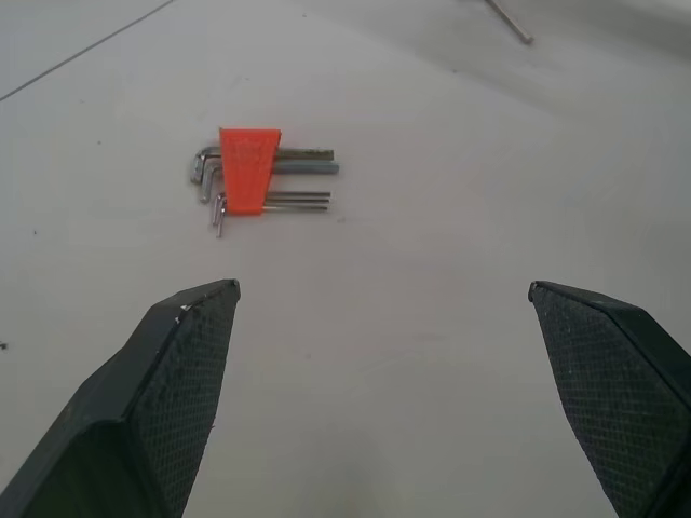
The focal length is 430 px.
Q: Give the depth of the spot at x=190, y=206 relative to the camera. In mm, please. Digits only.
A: 182
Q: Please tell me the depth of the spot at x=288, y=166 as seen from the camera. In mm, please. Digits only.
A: 198
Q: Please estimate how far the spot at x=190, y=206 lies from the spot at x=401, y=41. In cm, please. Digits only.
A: 17
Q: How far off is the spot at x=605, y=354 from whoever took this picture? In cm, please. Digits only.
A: 7
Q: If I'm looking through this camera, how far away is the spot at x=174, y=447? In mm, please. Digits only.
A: 66
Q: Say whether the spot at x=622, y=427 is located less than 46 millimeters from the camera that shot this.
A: no
